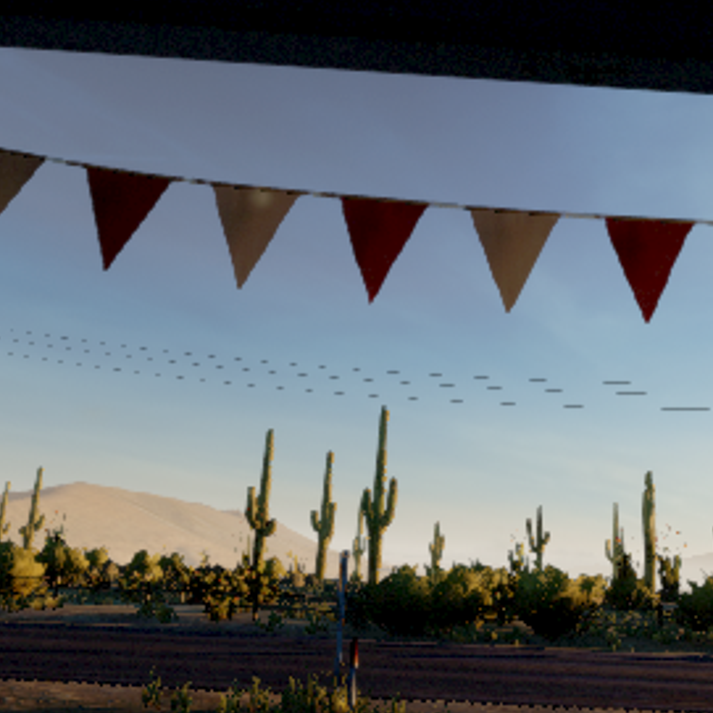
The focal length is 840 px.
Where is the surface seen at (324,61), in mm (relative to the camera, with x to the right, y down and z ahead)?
(-125, -1250, 3586)

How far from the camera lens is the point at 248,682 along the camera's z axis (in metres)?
11.2

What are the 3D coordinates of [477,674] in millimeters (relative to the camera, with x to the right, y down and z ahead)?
(1933, 5006, 13141)

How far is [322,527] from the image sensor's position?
218ft

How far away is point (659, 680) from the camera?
1352 cm

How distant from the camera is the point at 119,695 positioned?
1021 cm

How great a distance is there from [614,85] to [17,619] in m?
21.1

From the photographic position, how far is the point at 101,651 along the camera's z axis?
46.6ft

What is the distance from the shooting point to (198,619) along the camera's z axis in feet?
72.6

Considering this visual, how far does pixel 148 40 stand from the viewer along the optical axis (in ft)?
11.7

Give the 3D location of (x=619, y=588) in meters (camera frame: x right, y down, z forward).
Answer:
(12.18, 10.65, 38.10)

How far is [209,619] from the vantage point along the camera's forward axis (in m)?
22.2

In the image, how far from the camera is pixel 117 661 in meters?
12.8
